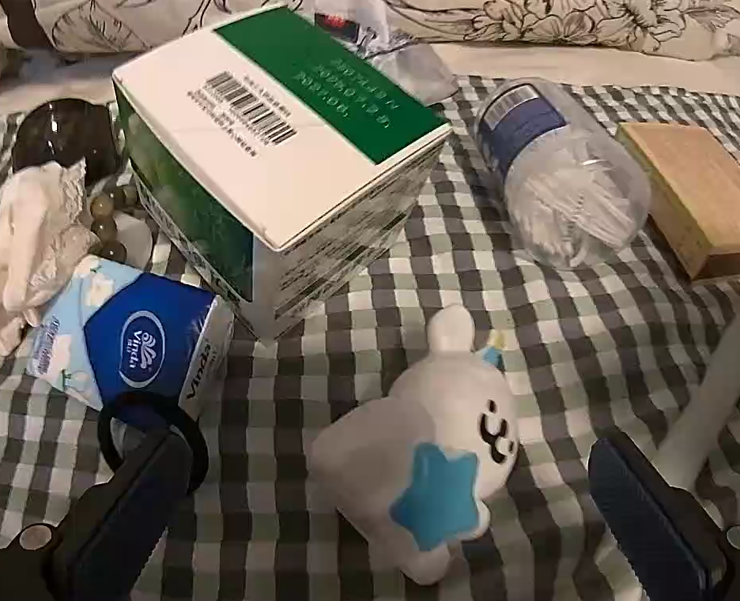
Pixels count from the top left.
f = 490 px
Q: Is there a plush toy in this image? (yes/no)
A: yes
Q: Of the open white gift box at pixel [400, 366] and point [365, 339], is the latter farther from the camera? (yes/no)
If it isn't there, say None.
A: None
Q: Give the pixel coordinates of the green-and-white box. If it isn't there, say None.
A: [280, 149]
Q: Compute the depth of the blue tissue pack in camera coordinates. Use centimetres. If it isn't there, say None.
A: 14.8
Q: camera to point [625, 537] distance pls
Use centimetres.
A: 8.0
